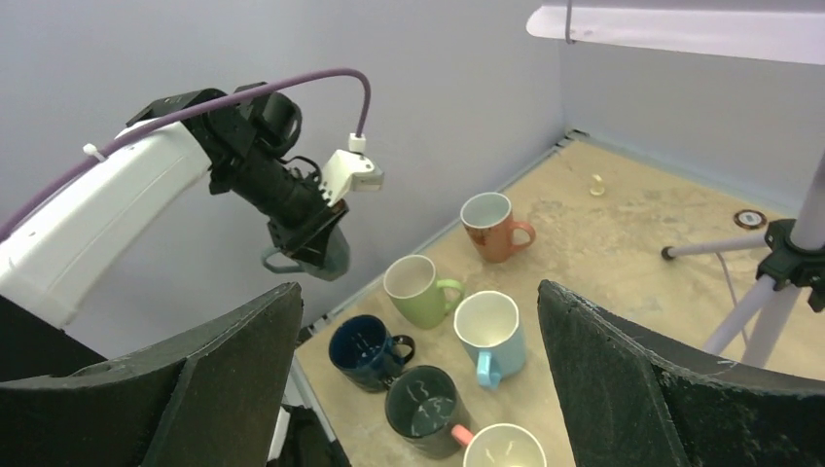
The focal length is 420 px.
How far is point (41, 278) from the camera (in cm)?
26.6
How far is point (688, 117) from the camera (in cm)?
68.8
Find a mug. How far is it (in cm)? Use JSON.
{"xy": [490, 226], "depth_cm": 64.4}
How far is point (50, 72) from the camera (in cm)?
45.8
